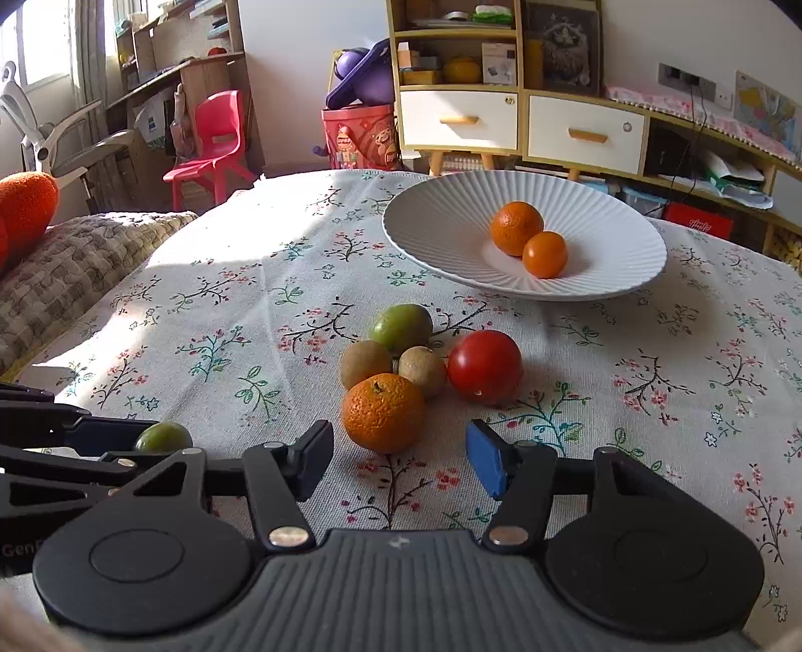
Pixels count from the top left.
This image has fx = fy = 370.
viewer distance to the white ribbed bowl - 283 mm
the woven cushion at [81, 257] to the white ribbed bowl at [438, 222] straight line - 376 mm
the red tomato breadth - 35 mm
